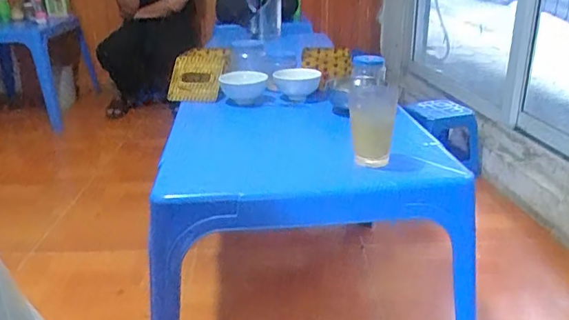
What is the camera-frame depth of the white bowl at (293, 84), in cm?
123.4
